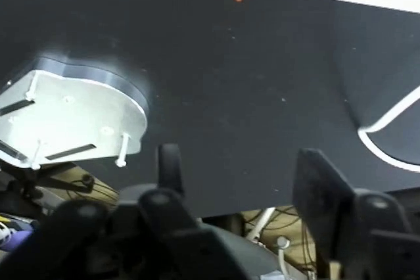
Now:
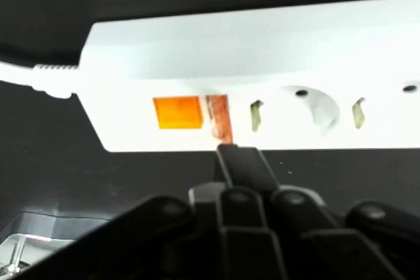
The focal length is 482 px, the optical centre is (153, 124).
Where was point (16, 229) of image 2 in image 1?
[33, 68]
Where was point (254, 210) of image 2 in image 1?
on the gripper
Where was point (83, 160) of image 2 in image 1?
[101, 13]
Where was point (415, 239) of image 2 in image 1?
on the gripper
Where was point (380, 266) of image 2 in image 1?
on the gripper
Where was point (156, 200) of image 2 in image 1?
on the gripper
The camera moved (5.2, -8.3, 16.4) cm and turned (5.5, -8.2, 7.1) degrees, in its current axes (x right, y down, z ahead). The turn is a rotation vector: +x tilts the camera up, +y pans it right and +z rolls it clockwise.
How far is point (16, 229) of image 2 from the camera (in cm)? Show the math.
Same point in image 1: (33, 68)
Lens distortion: small
Corrected for the turn = (33, 68) rotated by (-5.5, 8.2, -7.1) degrees = (102, 126)
Shift in y = 126 - 229 = -103 px
Pixels from centre = 126 - 124 = 2 px
Depth = (focal length · move down - pixels from centre · move ahead) / shift = (482 · (-8.3) - 2 · 16.4) / (-103) = (-4000.6 - 32.8) / (-103) = -4033.4 / (-103) = 39.2 cm
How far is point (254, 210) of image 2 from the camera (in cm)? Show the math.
Same point in image 1: it moves with the camera, so can't triangulate
Estimated depth ≈ 12.2 cm
